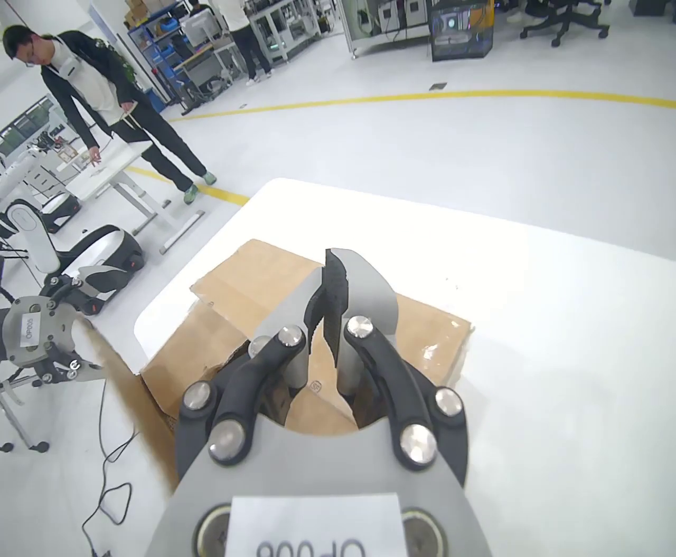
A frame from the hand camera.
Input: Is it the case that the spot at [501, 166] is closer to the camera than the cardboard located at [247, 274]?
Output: no
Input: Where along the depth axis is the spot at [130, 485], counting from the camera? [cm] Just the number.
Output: 100.3
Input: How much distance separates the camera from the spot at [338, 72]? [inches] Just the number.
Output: 116.0
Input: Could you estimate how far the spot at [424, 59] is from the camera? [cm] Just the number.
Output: 237.4
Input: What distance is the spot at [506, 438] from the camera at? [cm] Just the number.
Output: 27.1
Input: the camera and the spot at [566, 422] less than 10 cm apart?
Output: no
